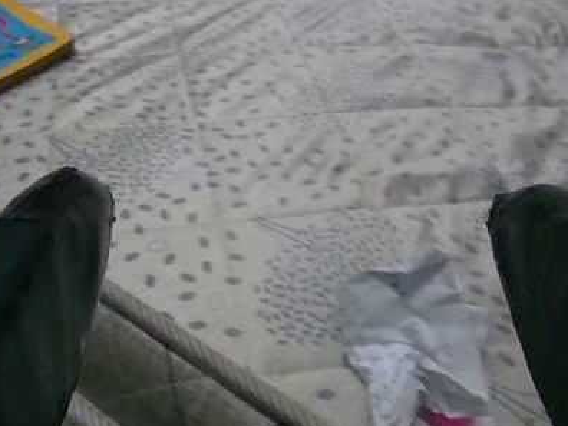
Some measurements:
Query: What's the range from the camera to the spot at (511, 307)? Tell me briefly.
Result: Around 4.0 inches.
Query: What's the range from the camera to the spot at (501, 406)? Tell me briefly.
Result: Around 11.0 inches.
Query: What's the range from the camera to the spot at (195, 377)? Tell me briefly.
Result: Around 11.0 inches.
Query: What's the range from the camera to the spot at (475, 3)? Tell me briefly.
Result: Around 22.8 inches.
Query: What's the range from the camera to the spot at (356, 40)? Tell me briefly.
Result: Around 19.8 inches.
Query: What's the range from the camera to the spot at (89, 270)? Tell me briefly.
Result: Around 3.5 inches.
